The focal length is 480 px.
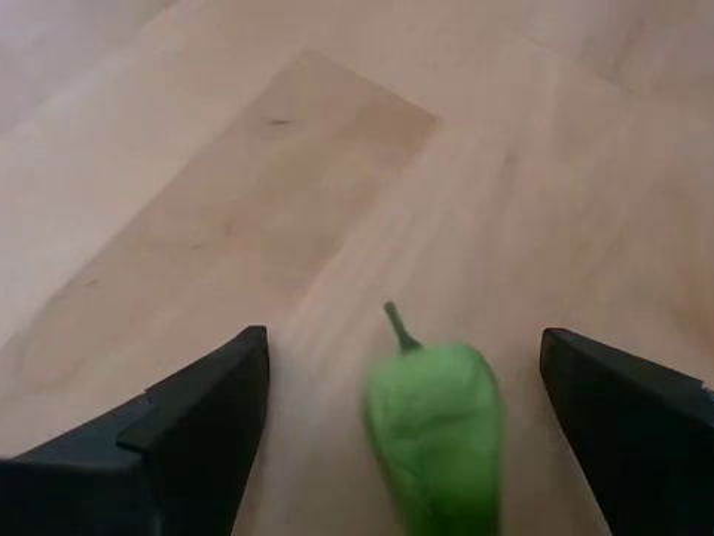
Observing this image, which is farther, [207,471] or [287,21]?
[287,21]

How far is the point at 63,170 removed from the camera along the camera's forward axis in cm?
11.7

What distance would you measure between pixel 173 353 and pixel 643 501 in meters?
0.090

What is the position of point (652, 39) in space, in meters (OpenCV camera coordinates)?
(0.091, -0.070, 0.147)

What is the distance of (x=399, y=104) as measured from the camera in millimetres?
131

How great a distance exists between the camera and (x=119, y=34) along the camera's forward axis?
0.442ft

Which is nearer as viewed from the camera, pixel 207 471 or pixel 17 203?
pixel 207 471

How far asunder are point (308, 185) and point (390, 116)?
3.0cm

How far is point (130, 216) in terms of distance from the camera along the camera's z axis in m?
0.113

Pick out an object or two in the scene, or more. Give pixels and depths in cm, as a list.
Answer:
- small green pepper (433, 425): 9.8 cm

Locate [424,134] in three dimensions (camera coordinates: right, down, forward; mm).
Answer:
(18, -35, 128)

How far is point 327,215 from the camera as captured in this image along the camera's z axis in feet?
0.383

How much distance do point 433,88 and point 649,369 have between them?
90 mm

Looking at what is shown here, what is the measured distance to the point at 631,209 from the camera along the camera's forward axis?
0.123 meters

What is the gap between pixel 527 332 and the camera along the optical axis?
0.108 meters

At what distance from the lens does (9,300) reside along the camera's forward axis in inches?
4.10

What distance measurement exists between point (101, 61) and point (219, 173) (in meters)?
0.049

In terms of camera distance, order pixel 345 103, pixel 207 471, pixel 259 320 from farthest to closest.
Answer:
pixel 345 103
pixel 259 320
pixel 207 471
